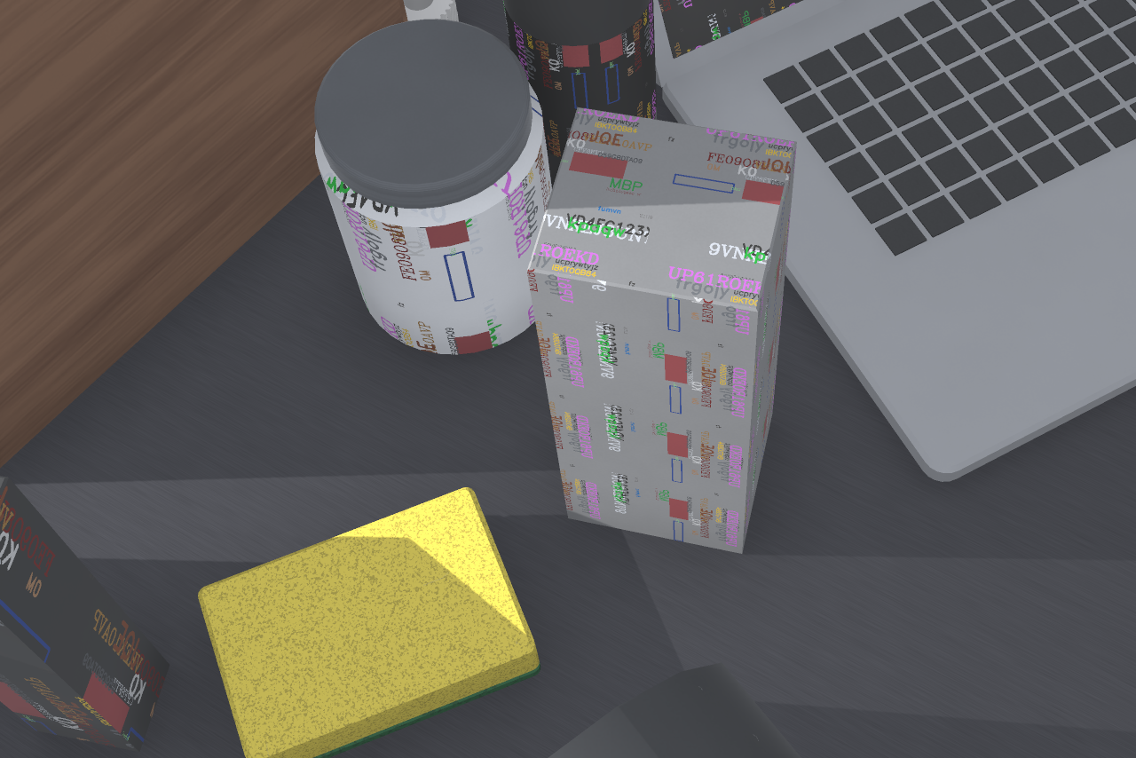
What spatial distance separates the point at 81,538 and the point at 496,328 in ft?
0.632

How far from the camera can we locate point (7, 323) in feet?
2.114

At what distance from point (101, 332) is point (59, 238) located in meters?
0.066

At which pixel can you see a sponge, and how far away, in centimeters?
(368, 631), 61.6 centimeters

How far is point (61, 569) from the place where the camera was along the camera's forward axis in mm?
538

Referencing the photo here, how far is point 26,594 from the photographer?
1.693ft

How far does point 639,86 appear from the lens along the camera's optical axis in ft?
2.209

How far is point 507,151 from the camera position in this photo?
605 mm

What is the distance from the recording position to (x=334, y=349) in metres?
0.710

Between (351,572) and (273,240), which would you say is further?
(273,240)

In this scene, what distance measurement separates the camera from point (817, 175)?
2.371 feet

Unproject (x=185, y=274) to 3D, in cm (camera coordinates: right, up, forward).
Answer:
(-16.9, 4.6, 71.9)

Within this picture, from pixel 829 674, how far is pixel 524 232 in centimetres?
20.9

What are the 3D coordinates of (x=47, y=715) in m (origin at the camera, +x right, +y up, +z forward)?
(-0.194, -0.125, 0.607)

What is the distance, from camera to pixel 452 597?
620 mm

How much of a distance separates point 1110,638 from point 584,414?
8.87 inches

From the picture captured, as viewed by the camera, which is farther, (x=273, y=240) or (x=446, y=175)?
(x=273, y=240)

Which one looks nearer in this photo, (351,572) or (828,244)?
(351,572)
